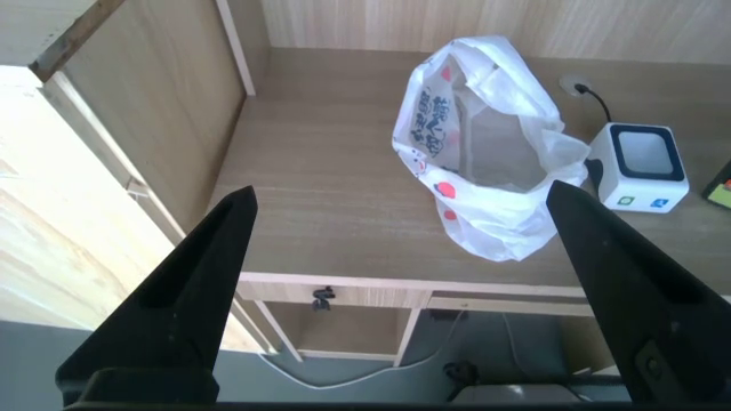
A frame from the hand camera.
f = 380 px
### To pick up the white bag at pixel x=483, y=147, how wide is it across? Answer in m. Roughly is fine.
0.27

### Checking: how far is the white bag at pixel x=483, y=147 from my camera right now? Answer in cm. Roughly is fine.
59

